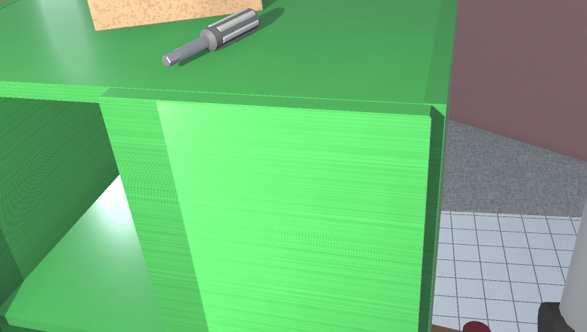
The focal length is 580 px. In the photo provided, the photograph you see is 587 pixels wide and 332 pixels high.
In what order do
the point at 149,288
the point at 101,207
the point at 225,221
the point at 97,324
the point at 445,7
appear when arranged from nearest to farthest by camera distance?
the point at 225,221 → the point at 445,7 → the point at 97,324 → the point at 149,288 → the point at 101,207

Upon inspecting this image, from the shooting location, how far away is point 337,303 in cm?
41.2

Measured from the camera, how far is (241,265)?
41.6cm

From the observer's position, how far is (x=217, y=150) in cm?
36.3

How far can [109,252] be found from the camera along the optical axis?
636mm

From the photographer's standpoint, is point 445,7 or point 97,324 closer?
point 445,7

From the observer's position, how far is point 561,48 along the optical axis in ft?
8.590

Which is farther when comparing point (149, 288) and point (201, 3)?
point (149, 288)

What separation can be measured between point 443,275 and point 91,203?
0.563 m

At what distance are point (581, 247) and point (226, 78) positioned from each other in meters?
0.393

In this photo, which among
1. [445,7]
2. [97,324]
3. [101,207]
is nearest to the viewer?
[445,7]

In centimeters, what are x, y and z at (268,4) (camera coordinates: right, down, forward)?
(-2.1, -14.0, 49.8)

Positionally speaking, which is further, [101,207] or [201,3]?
[101,207]

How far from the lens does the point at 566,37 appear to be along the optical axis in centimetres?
258.1

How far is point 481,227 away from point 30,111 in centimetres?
77.2

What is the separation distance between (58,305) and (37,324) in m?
0.026

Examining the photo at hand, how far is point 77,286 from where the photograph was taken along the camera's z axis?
596mm

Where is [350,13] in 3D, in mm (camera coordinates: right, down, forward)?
(46, -123, 462)

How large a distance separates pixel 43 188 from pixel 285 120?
1.304ft

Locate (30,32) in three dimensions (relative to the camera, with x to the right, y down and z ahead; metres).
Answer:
(-0.220, -0.112, 0.482)

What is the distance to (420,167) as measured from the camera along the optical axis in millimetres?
331

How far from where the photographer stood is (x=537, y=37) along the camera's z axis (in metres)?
2.671

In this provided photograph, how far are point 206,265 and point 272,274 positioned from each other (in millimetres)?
51
